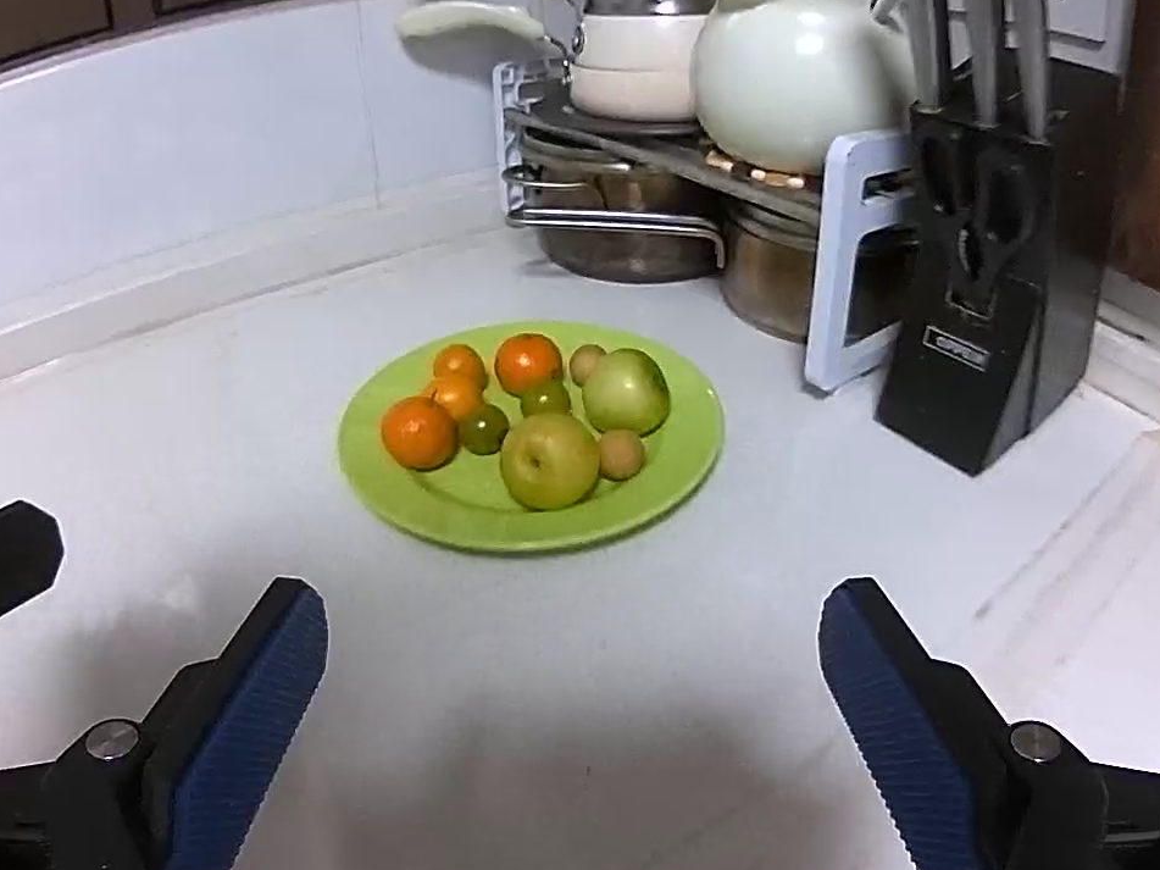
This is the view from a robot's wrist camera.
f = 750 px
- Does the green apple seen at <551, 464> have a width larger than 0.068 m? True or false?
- False.
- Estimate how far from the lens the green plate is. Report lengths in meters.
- From the lens, the green plate is about 0.376 m away.
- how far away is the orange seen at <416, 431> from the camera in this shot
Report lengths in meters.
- The scene depth at the orange seen at <416, 431> is 0.397 m.
